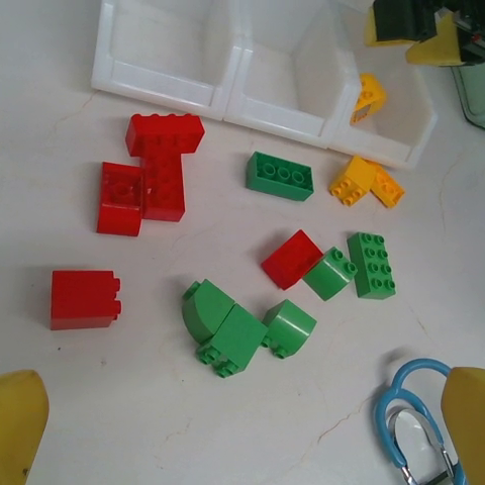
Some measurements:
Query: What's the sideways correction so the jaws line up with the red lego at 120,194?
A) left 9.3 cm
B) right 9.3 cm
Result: A)
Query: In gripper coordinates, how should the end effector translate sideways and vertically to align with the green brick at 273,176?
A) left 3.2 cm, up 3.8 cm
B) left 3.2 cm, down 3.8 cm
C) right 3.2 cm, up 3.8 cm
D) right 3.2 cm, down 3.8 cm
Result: D)
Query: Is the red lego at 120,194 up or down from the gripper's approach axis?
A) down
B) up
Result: A)
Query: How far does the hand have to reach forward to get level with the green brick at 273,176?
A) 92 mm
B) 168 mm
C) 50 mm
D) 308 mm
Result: D)
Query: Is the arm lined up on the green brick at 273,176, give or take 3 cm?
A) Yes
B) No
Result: B)
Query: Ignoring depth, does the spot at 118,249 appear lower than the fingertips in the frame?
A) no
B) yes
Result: A)
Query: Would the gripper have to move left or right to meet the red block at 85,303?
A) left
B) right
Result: A)
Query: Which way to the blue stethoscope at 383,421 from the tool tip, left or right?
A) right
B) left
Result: A)
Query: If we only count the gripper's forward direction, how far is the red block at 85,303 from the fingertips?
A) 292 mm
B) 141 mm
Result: B)
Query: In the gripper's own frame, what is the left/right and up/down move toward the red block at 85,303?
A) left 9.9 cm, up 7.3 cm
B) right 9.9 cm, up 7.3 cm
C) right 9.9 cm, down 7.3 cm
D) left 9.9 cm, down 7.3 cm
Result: D)
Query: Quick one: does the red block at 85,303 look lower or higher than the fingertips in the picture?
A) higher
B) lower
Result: A)
